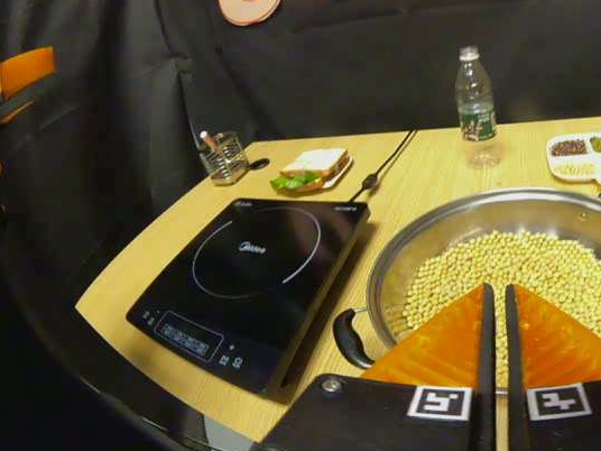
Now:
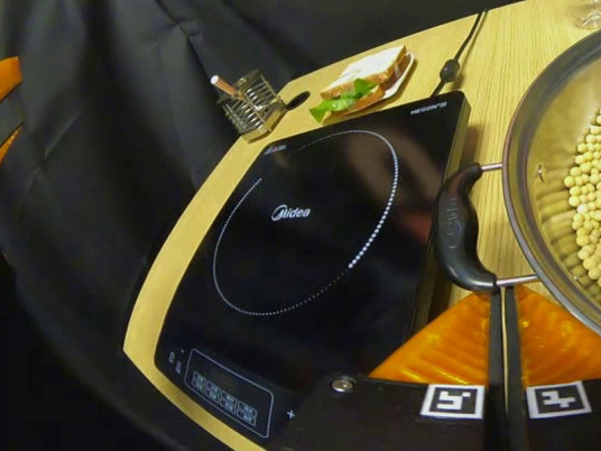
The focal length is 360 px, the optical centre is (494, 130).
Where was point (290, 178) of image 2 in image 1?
[246, 226]
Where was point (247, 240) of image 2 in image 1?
[217, 257]
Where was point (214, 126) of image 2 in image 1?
[183, 156]
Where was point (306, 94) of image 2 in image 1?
[267, 161]
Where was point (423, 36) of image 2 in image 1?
[364, 139]
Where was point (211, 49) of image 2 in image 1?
[196, 91]
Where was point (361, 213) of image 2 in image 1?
[291, 258]
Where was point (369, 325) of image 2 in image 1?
[284, 311]
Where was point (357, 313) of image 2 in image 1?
[279, 305]
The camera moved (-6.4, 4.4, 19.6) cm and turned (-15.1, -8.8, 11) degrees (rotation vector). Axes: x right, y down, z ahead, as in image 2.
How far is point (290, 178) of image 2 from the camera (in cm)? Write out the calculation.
Match in image 1: (246, 226)
Lens distortion: too large to triangulate
Depth ≈ 28.5 cm
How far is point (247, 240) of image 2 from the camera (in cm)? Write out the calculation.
Match in image 1: (217, 257)
Lens distortion: too large to triangulate
Depth ≈ 23.2 cm
